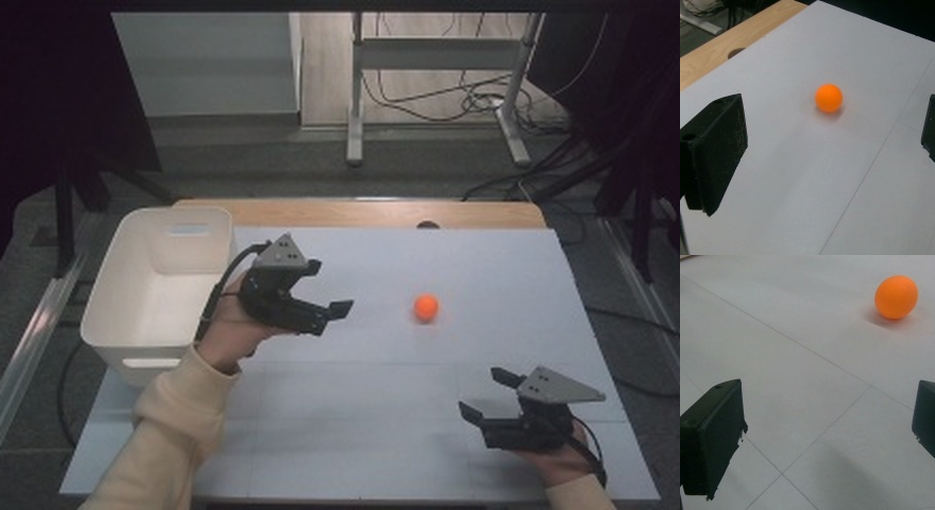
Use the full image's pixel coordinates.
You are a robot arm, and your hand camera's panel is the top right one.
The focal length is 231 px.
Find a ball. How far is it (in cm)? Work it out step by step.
Position in the image: (829, 98)
Edges: (828, 84), (828, 112)
Apparent size = 112 - 84 = 28 px
True size: about 3.8 cm
Depth = focal length * true size / apparent size = 231 * 3.8 / 28 = 31.3 cm
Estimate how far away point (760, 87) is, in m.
0.37
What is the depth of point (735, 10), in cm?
183.7
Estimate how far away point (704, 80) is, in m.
0.37
